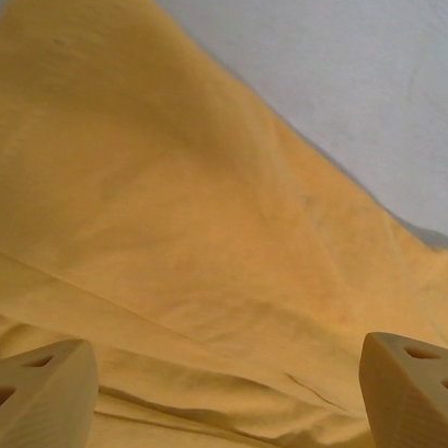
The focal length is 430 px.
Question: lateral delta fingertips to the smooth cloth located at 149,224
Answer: Estimate: 0.024 m left.

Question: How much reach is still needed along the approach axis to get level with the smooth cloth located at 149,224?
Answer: 0.048 m more.

